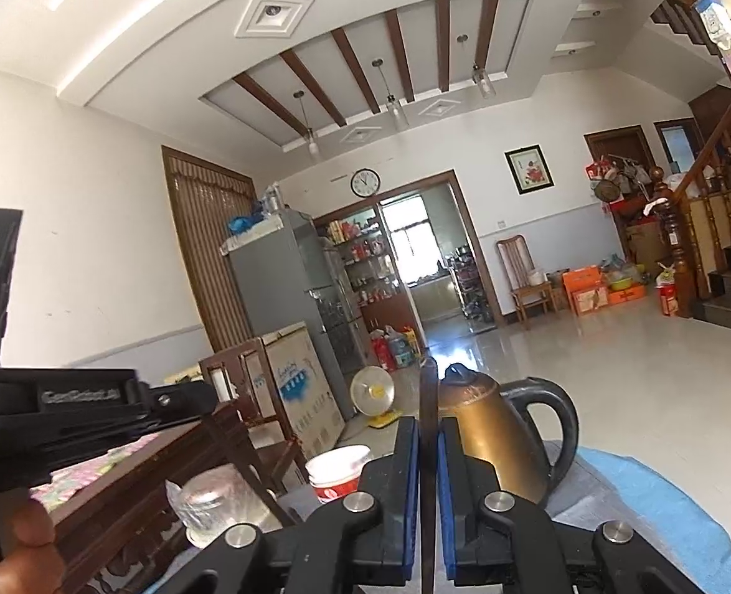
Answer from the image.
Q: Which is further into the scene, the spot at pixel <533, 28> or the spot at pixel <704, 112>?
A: the spot at pixel <704, 112>
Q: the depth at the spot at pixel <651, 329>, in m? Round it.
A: 2.4 m
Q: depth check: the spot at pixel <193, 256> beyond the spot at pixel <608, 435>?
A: yes
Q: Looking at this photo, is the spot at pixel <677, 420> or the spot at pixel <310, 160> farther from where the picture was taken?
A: the spot at pixel <310, 160>
